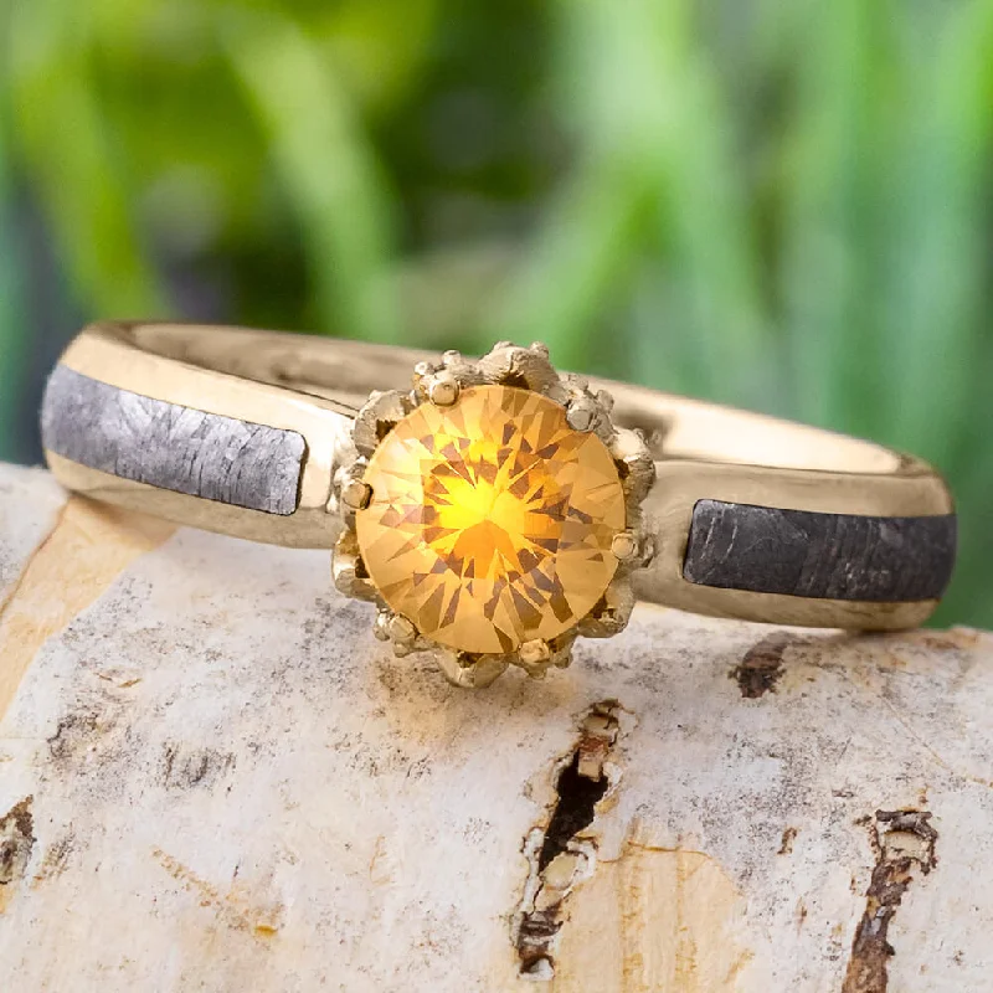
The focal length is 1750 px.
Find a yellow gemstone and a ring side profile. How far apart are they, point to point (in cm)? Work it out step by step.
Yellow gemstone: at (490, 520), depth ≈ 3.7 cm
Ring side profile: at (495, 490), depth ≈ 3.7 cm
Difference across the image ≈ 0.1 cm
Depth difference = 3.7 − 3.7 = 0.0 cm
Straight-line distance = √(difference across the image² + depth difference²) = √(0.1² + 0.0²) = 0.1 cm
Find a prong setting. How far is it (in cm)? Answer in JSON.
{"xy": [443, 396], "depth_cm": 3.7}
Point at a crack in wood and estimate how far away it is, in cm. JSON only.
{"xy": [565, 842], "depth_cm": 3.5}
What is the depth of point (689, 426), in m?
0.05
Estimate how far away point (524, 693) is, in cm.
3.9
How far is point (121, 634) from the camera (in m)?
0.04
